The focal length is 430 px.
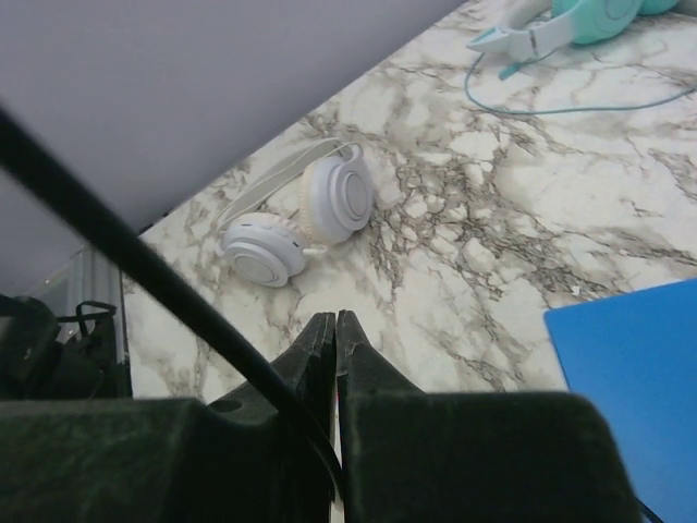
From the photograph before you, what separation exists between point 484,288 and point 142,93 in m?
0.52

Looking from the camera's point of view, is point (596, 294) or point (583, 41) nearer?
point (596, 294)

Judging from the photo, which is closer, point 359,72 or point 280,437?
point 280,437

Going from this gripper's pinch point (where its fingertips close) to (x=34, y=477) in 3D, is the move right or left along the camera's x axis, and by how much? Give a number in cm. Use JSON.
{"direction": "left", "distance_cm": 1.7}

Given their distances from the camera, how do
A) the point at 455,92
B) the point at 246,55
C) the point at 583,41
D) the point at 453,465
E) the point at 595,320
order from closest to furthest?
the point at 453,465
the point at 595,320
the point at 583,41
the point at 455,92
the point at 246,55

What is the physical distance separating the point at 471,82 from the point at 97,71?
1.555 ft

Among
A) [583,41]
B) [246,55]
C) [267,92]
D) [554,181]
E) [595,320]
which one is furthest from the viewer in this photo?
[267,92]

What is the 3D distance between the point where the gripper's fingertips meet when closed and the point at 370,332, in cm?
23.2

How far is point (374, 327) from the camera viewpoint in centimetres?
37.7

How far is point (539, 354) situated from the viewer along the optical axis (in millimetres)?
306

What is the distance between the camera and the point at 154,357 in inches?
18.64

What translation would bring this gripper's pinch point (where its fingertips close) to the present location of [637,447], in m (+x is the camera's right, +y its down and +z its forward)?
(0.172, 0.087, 0.097)

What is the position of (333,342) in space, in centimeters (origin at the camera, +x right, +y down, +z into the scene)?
(-0.5, 2.0, 10.9)

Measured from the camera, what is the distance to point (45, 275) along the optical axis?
0.68 m

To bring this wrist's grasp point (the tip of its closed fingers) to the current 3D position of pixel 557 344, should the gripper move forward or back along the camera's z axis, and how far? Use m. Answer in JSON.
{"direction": "forward", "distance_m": 0.153}

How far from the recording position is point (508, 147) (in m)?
0.43

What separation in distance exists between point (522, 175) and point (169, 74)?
48.0 centimetres

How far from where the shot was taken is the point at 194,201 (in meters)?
0.63

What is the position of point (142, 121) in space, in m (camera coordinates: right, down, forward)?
(-0.297, -0.203, 0.599)

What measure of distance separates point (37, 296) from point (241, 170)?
15.07 inches

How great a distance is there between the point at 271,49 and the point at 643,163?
19.57 inches

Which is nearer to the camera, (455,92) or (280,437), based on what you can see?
(280,437)

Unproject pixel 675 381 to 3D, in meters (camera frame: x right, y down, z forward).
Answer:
(0.198, 0.072, 0.257)

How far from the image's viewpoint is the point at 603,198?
357 millimetres

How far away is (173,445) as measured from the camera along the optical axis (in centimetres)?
3.1

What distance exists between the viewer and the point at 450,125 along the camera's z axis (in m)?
0.49

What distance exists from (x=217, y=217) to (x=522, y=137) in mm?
392
